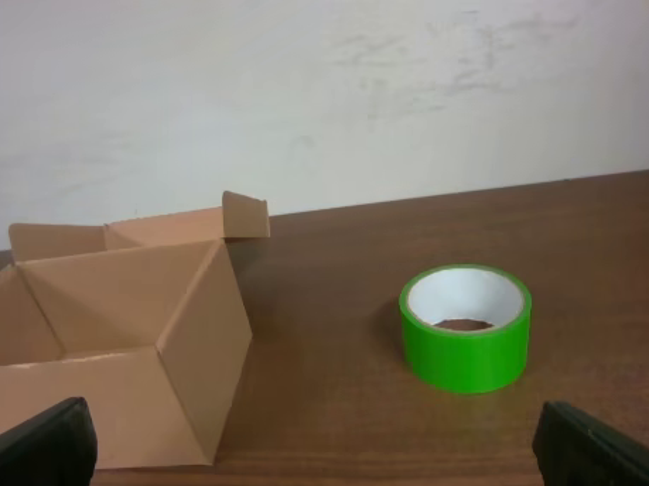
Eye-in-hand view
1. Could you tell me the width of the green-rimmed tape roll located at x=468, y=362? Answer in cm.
approx. 8.0 cm
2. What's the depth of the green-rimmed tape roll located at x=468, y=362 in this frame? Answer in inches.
approx. 11.8 in
